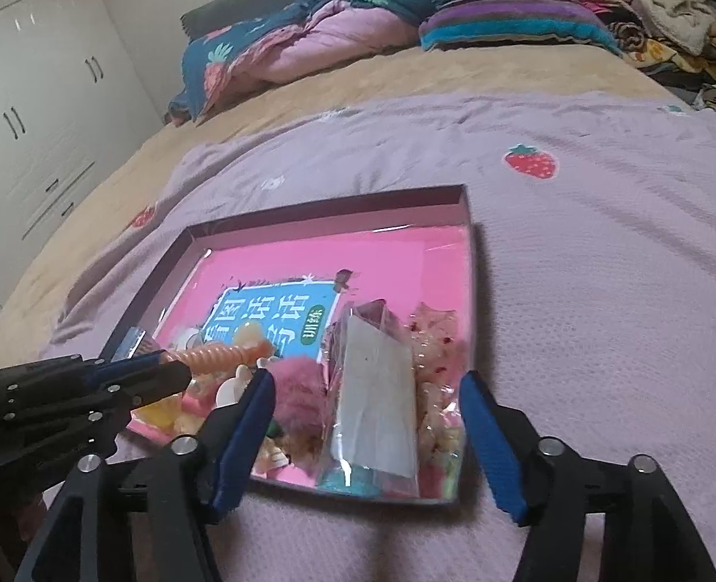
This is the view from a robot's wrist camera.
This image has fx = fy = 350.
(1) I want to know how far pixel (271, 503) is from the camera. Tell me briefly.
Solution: Approximately 168 millimeters.
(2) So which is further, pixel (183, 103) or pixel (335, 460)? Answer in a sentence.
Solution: That's pixel (183, 103).
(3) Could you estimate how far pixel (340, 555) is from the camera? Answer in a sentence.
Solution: Its depth is about 140 millimeters.
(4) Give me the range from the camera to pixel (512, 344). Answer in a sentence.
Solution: The depth is 194 millimeters.
